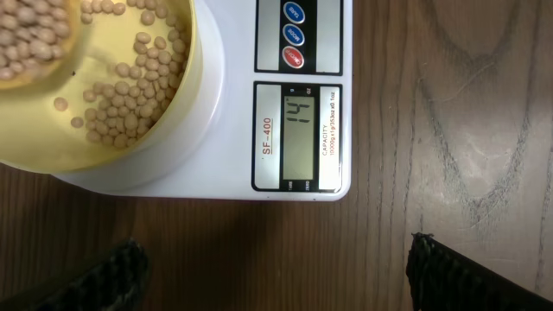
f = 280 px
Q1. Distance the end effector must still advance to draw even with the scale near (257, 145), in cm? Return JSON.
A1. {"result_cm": 8.8}

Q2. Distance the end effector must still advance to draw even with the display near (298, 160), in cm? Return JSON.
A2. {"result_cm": 8.4}

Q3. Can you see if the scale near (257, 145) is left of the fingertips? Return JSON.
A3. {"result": true}

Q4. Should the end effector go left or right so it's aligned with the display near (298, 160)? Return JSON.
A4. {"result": "right"}

